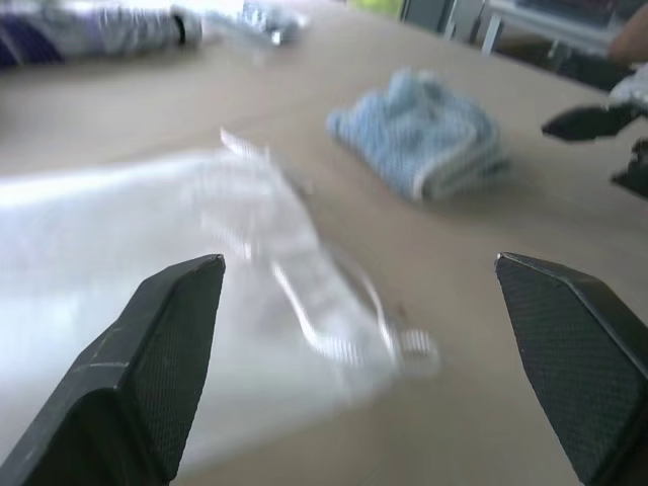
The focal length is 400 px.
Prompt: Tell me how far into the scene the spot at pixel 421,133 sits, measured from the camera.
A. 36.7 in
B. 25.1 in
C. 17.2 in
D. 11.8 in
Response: D

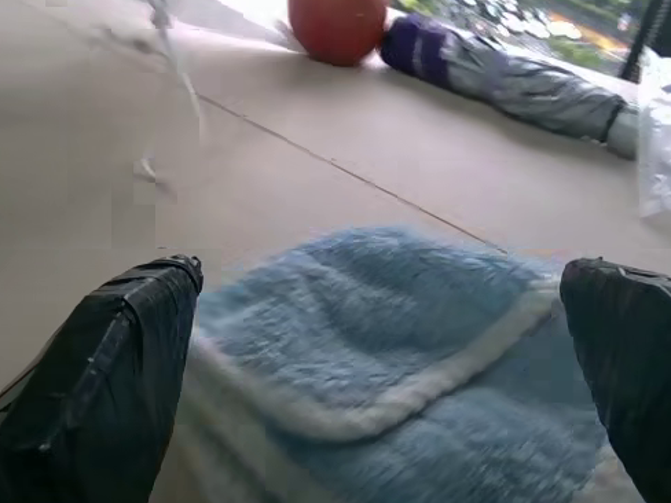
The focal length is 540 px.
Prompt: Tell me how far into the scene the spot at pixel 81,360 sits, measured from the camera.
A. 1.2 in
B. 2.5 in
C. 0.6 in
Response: B

